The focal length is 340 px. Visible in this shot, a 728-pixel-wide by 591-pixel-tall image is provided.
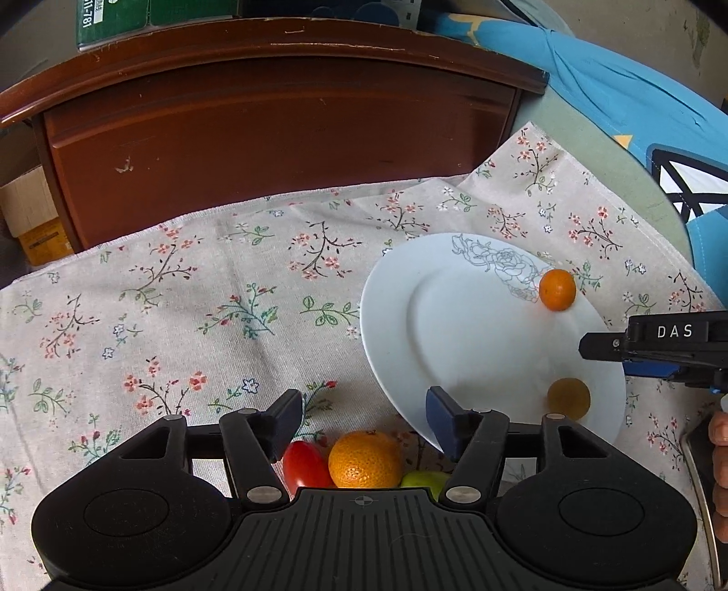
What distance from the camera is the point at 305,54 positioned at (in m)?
0.176

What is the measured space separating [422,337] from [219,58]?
0.222 meters

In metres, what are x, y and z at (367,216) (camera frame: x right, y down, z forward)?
(0.002, -0.086, 0.289)

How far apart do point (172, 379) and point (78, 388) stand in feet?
0.227

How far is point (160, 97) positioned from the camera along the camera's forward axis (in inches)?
6.41

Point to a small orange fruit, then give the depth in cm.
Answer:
[558,290], 22.5 cm

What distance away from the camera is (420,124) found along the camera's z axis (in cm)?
27.3

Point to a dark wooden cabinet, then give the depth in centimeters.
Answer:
(273,137), 23.0 centimeters

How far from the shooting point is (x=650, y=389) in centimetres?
20.4

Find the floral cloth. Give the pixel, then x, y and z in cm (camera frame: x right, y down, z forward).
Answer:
[205,291], at (-10.7, -1.5, 20.9)

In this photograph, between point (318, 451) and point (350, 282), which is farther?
point (350, 282)

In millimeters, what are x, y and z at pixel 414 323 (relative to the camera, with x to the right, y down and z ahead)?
(30, 6, 210)

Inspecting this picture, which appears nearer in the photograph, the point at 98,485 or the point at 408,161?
the point at 98,485

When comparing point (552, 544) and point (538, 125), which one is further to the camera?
point (538, 125)

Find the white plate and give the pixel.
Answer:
[437, 346]

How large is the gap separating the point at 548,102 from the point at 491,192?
12.8 centimetres

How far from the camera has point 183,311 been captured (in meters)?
0.195

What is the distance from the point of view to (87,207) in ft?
0.621

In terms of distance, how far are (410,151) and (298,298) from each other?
0.185 m

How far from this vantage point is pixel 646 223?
0.209m

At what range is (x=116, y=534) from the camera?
3.9 centimetres

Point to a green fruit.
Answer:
(426, 482)

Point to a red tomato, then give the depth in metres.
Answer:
(306, 465), 0.137 metres
